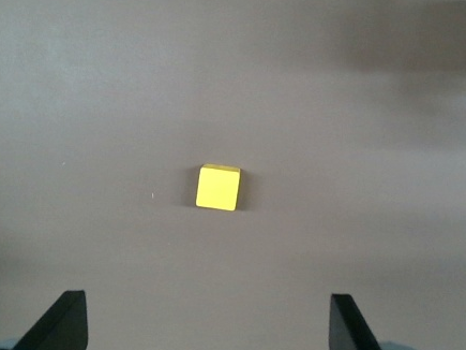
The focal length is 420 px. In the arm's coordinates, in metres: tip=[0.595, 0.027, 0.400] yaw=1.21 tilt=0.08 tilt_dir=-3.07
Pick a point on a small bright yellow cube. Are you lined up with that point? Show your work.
Small bright yellow cube: pixel (219, 180)
Going straight down, the gripper lands at: (237, 187)
Gap right in the image: about -0.024 m
Gap up in the image: about 0.009 m
Image right, in the arm's axes = (cos(yaw), sin(yaw)) = (cos(1.21), sin(1.21)) = (0.353, 0.936)
Image up, in the arm's axes = (-sin(yaw), cos(yaw)) = (-0.936, 0.353)
Move = gap right * image right + gap up * image up = -0.024 * (0.353, 0.936) + 0.009 * (-0.936, 0.353) = (-0.017, -0.019) m
Goal = tip + move = (0.595, 0.027) + (-0.017, -0.019) = (0.578, 0.008) m
Distance to move = sqrt((-0.017)^2 + (-0.019)^2) = 0.025 m
Lined up (within 0.02 m)? 0.025 >= 0.02, so no
